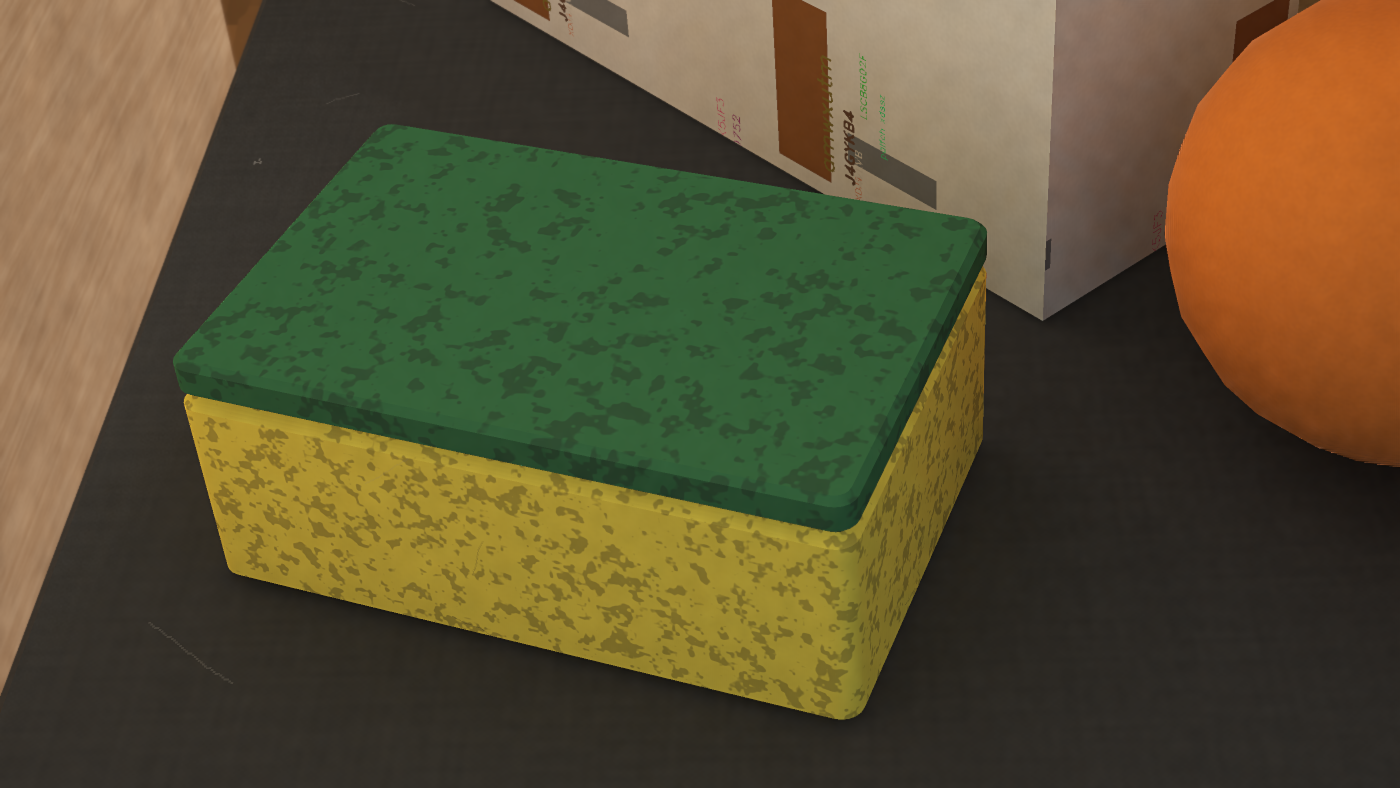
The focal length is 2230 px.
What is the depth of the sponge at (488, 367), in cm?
31.3
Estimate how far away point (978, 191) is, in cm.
35.5
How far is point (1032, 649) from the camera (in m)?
0.303
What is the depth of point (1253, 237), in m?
0.297
